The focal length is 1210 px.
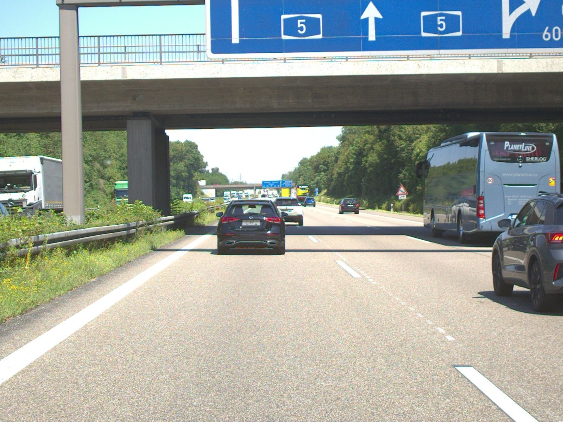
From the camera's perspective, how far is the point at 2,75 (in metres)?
45.8

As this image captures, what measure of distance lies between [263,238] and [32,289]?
1379 cm

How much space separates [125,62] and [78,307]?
33.3 meters

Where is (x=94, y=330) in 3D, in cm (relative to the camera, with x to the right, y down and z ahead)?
(-210, 134, 1353)

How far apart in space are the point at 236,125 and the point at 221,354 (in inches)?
1789

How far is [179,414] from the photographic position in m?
8.44

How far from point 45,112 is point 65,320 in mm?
35543

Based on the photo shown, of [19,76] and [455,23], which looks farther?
[19,76]

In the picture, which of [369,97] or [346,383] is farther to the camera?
[369,97]

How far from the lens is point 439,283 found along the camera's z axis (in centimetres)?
2131

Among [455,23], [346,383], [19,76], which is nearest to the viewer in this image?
[346,383]

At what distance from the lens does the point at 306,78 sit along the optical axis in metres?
46.9

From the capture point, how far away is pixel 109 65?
150 feet

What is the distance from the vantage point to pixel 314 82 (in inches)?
1884

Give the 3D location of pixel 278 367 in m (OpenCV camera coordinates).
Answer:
(-0.02, 1.38, 10.68)

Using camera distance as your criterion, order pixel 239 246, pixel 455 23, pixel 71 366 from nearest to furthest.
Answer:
pixel 71 366 < pixel 239 246 < pixel 455 23

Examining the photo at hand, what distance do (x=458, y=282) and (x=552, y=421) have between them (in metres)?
13.0

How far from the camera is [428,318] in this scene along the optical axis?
1505 cm

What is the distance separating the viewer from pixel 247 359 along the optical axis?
11191 millimetres

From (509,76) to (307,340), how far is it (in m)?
36.2

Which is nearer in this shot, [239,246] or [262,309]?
[262,309]

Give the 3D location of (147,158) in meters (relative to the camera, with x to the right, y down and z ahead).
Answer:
(-5.38, -2.11, 48.54)

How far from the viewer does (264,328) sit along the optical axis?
1382 centimetres
